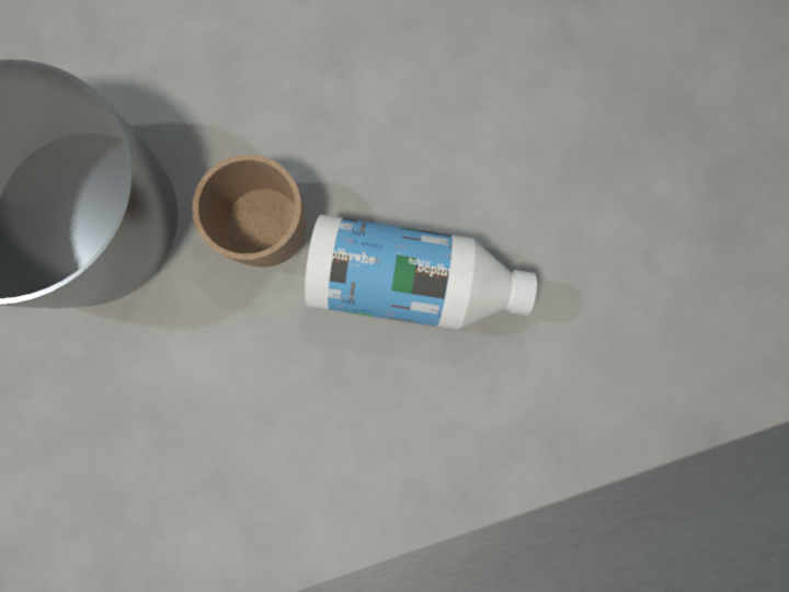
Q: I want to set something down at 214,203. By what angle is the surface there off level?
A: 86°.
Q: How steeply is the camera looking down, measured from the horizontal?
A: 83°.
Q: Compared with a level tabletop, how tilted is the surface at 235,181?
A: 86°.
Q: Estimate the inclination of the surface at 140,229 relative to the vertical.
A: 2°.
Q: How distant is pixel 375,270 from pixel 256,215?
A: 12.0 centimeters.
